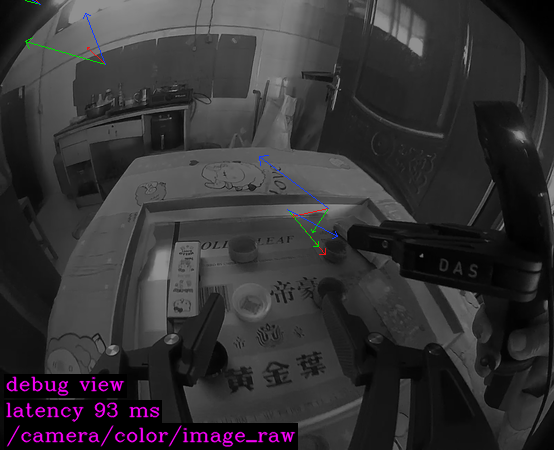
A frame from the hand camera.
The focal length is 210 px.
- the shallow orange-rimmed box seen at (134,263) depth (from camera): 0.16 metres.
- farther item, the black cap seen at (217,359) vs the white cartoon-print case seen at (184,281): The white cartoon-print case.
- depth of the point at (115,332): 0.11 metres.
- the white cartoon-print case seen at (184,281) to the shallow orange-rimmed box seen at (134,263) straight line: 0.06 metres.
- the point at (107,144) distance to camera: 1.22 metres.
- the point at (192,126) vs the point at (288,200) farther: The point at (192,126).
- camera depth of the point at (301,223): 0.26 metres.
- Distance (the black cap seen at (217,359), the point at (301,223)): 0.19 metres.
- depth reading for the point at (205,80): 1.42 metres.
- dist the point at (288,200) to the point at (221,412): 0.23 metres.
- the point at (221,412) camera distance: 0.11 metres.
